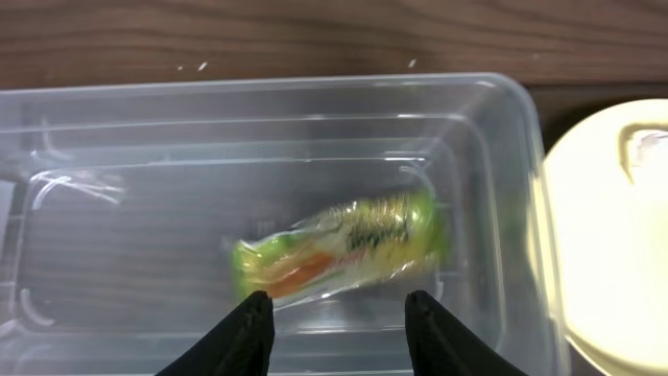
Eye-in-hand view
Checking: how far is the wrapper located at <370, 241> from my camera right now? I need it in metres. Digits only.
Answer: 0.217
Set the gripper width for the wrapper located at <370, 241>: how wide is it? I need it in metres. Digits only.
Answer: 0.054
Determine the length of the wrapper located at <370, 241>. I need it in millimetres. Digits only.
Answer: 140
